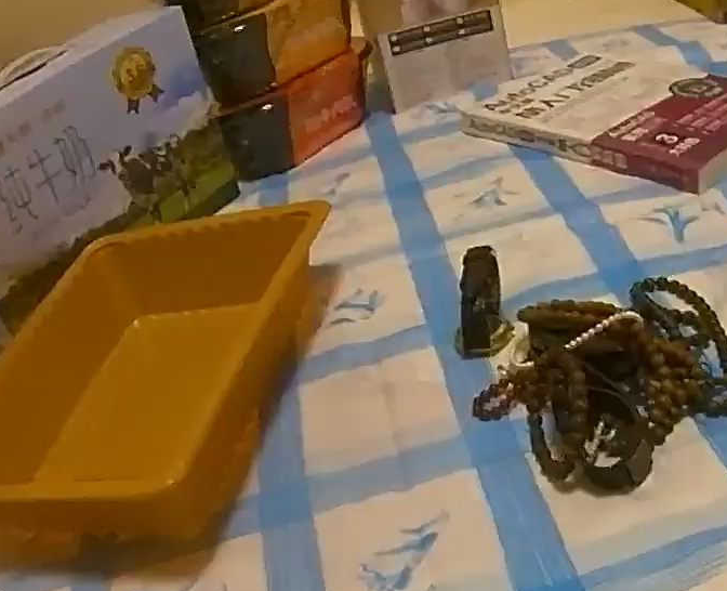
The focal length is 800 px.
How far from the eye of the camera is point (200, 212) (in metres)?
0.765

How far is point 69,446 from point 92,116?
0.282 m

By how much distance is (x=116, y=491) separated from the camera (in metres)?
0.373

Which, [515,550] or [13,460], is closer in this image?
[515,550]

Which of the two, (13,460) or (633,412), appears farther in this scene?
(13,460)

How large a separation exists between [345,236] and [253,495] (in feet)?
0.898

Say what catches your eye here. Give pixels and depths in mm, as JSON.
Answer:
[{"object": "book", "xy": [643, 127], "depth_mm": 647}]

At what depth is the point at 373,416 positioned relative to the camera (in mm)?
461

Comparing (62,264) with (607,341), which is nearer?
(607,341)

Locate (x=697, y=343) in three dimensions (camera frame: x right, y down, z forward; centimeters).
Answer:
(18.5, 2.4, 42.3)

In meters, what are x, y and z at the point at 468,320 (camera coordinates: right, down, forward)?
(0.063, 0.015, 0.480)

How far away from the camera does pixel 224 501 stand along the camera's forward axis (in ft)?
1.430

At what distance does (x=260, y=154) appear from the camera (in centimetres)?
80.6

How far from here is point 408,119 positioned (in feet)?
2.756

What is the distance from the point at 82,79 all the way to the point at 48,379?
0.831 feet

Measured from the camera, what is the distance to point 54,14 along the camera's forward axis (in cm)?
133.4

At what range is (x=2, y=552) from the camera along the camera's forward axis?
0.462 m

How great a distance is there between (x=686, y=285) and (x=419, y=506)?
220mm
